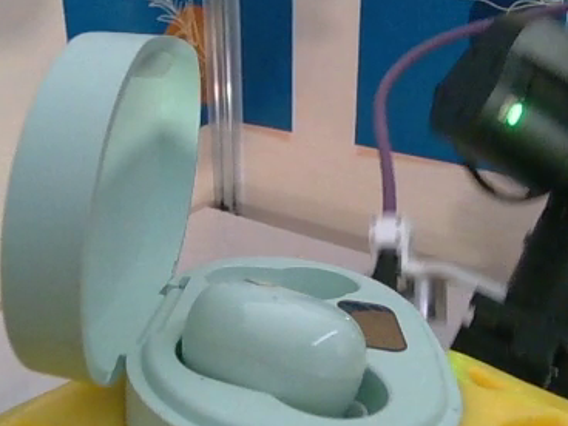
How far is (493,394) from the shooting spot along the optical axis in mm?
74

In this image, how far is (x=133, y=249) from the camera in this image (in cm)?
8.8

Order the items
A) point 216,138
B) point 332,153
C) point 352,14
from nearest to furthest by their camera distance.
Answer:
point 352,14 < point 332,153 < point 216,138

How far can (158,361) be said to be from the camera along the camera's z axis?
66mm

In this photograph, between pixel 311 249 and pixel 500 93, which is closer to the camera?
pixel 500 93

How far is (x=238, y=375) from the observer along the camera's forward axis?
0.215 feet

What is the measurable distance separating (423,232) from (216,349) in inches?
32.66

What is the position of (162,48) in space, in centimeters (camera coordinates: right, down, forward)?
(-1.5, -2.1, 7.6)

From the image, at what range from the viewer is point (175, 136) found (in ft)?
0.309

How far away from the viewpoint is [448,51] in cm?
76.0

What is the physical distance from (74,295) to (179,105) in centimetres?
4.3

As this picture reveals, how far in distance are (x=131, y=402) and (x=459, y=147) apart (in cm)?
23.6

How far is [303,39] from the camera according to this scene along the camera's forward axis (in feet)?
2.870

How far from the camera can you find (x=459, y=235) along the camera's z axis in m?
0.841

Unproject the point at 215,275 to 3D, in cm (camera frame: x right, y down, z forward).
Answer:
(-1.1, 1.0, 9.5)

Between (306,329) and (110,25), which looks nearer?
(306,329)

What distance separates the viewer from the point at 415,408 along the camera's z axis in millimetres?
63

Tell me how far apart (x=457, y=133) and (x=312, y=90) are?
0.647 metres

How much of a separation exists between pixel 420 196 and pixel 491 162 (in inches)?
23.22

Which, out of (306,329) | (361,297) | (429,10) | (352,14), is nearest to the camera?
(306,329)

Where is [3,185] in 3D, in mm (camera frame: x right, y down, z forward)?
(-328, -32, 707)

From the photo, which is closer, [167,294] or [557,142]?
[167,294]

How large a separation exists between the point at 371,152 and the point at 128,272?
0.809 metres
